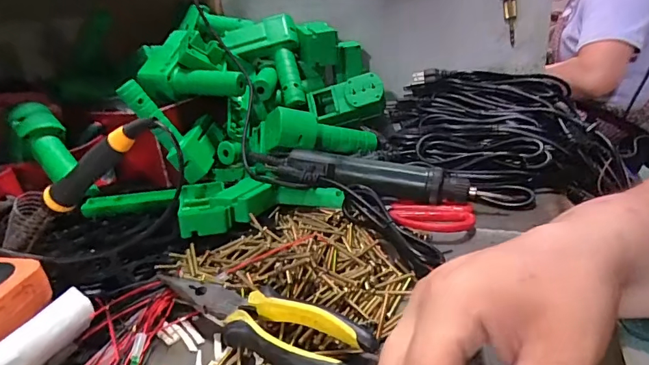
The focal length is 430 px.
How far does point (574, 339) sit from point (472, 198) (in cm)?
32.6

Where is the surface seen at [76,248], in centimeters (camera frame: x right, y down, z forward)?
(-23.9, 6.3, 41.5)

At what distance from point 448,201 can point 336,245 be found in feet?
0.517

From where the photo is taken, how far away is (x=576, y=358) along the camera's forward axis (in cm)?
15.9

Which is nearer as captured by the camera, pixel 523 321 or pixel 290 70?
pixel 523 321

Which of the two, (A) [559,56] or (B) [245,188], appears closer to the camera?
(B) [245,188]

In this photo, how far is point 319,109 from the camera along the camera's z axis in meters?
0.705

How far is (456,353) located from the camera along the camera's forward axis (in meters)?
0.161

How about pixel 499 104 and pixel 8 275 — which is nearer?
pixel 8 275

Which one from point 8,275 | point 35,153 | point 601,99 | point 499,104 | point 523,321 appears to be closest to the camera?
point 523,321

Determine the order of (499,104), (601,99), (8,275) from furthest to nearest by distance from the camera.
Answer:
1. (601,99)
2. (499,104)
3. (8,275)

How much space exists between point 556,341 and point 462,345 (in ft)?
0.115

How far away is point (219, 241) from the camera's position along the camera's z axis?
43.4 centimetres

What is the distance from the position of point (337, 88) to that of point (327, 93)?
0.084ft

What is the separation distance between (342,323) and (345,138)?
341mm

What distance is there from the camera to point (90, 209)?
0.461 m

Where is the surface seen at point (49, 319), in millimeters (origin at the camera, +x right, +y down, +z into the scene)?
(-183, 91, 285)

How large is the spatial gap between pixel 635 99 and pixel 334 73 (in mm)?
760

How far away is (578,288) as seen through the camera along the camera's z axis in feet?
0.549

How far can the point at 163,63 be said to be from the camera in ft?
2.047

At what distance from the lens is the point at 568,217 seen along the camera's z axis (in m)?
0.213

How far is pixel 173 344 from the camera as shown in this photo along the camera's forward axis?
318 mm

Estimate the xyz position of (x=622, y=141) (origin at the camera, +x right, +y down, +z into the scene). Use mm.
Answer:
(735, -102, 1066)
